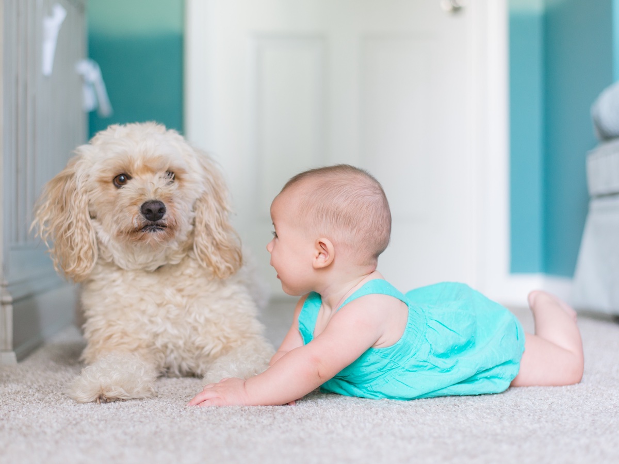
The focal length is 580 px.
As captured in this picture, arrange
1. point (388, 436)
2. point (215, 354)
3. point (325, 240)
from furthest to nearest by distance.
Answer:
1. point (215, 354)
2. point (325, 240)
3. point (388, 436)

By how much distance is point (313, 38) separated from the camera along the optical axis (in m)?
3.39

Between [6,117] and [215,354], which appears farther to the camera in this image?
[6,117]

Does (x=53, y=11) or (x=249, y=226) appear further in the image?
(x=249, y=226)

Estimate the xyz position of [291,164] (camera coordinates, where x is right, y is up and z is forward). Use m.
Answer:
(-0.10, 0.39, 3.40)

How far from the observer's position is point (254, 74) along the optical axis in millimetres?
3383

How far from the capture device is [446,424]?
3.13 feet

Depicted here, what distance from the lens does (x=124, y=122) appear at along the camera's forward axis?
3209 mm

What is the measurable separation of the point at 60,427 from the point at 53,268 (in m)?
1.55

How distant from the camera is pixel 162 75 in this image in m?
3.28

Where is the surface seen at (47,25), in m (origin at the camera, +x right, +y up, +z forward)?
(-1.01, 0.80, 2.25)

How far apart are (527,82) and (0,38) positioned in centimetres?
278

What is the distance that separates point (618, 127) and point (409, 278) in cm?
148

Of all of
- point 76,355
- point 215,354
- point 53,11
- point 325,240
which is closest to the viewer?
point 325,240

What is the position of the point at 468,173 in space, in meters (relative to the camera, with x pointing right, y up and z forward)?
(0.94, 0.34, 3.43)

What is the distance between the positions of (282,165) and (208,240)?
6.50ft

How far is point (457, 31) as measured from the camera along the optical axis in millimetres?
3406

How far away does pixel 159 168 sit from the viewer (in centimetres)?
145

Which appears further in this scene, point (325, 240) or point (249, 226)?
point (249, 226)

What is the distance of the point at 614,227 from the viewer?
232 cm

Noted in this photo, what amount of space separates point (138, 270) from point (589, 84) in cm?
253

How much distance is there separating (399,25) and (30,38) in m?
2.09

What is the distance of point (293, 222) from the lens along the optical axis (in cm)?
115
